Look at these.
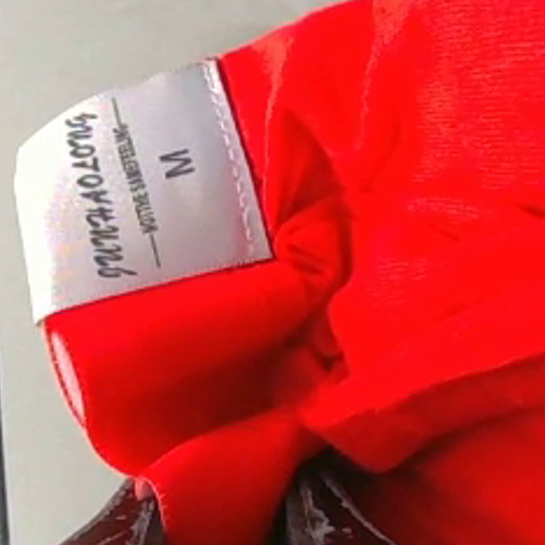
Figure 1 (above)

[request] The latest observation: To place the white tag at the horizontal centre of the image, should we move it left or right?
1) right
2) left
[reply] 1
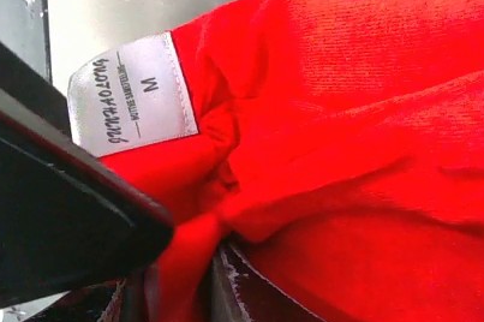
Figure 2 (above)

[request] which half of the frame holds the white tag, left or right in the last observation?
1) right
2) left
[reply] 2
